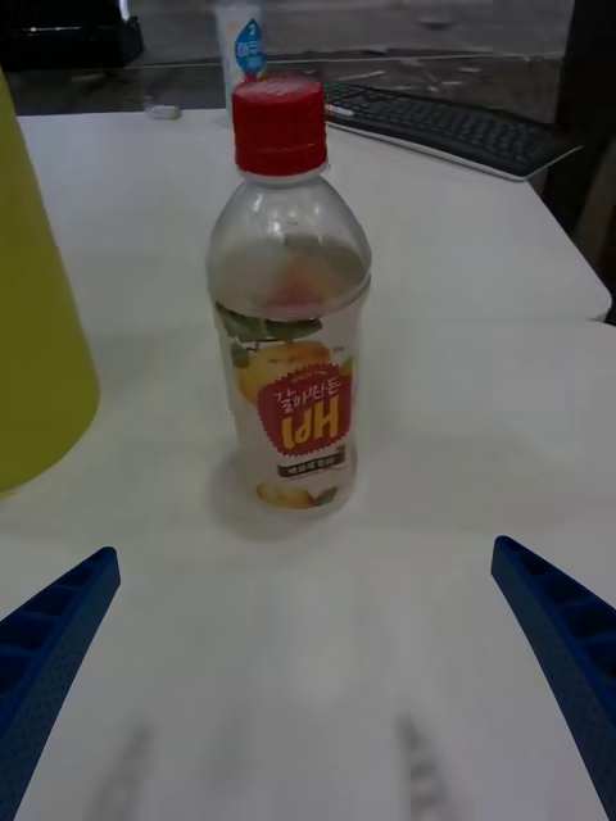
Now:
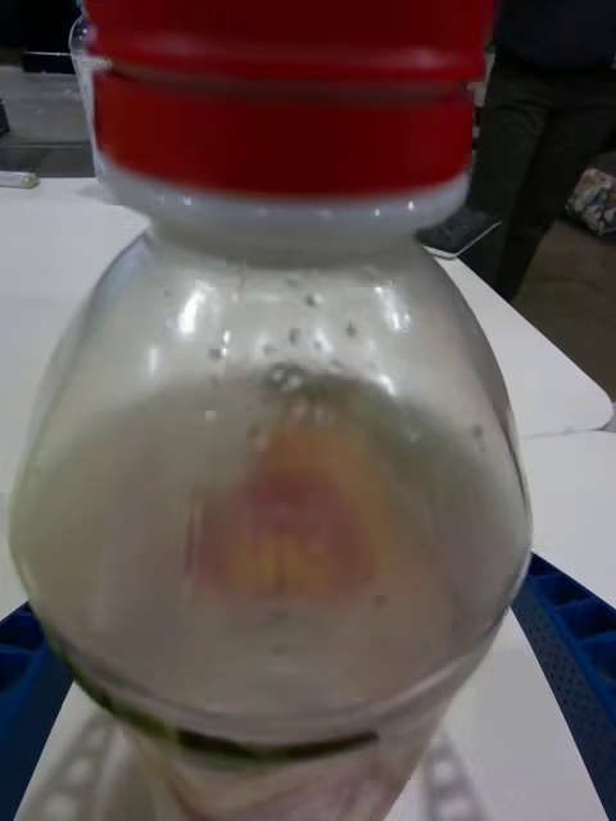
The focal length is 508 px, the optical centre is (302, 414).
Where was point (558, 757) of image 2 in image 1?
[474, 482]
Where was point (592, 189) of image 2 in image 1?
out of view
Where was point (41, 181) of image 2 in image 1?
[182, 112]
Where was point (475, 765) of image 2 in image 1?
[424, 478]
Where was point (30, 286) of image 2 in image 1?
[179, 200]
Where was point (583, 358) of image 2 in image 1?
out of view
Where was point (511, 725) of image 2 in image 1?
[452, 466]
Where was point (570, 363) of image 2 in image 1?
[591, 270]
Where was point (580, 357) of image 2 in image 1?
out of view
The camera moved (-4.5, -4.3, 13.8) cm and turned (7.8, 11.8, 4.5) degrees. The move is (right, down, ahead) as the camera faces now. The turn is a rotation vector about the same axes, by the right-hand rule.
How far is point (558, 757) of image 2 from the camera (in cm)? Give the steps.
In image 1: (474, 482)
Lens distortion: too large to triangulate
Depth ~ 17.5 cm
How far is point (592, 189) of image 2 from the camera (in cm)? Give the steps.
In image 1: out of view, so can't triangulate
Depth ~ 250.8 cm
